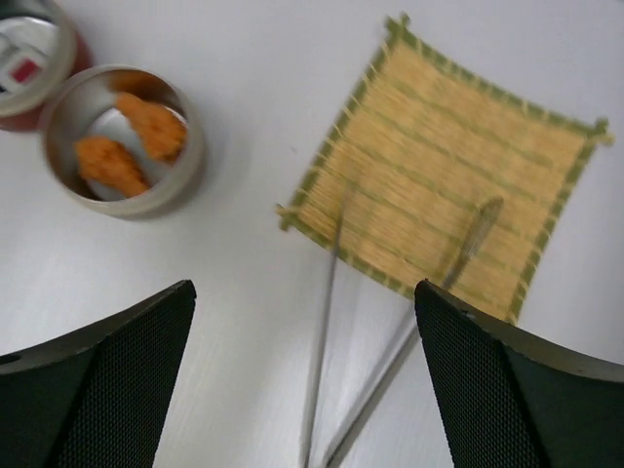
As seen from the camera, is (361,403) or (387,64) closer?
(361,403)

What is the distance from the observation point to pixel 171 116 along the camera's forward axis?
301mm

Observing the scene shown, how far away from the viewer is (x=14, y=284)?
1.014 ft

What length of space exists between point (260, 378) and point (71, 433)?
0.800 feet

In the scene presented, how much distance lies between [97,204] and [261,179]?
0.129 meters

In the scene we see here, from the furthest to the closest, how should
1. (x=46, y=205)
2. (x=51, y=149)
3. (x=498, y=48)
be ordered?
(x=498, y=48) → (x=46, y=205) → (x=51, y=149)

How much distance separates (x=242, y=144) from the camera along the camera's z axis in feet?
1.107

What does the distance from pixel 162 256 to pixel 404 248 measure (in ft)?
0.667

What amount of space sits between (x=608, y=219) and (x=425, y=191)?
6.77 inches

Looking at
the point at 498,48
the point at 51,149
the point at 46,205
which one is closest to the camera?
the point at 51,149

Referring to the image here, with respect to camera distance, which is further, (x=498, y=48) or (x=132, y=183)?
(x=498, y=48)

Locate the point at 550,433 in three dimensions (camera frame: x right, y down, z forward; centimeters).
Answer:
(4.4, 3.6, 6.9)

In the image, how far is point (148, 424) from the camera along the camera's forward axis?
4.37 inches

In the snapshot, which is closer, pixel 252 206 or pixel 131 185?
pixel 131 185

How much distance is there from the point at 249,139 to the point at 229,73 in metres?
0.067

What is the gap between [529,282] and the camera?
31.9 centimetres

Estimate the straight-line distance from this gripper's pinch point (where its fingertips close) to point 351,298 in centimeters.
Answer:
17.8

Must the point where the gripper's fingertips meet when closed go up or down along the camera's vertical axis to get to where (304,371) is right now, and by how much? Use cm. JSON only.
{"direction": "down", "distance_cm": 8.9}

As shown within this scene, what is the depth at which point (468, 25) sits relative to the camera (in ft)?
1.200

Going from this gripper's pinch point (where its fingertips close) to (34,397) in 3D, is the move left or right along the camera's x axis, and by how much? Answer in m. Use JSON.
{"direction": "left", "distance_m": 0.044}

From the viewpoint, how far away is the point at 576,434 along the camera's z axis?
0.063 metres

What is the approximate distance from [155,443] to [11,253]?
285mm

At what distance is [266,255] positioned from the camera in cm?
32.3

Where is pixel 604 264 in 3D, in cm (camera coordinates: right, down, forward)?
(26.0, 2.4, 33.6)

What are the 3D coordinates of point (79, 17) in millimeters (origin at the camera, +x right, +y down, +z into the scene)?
(-215, -204, 349)

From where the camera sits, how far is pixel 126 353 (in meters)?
0.097

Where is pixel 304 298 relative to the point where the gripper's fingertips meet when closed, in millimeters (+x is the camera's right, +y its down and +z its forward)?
(-2, 31, 170)
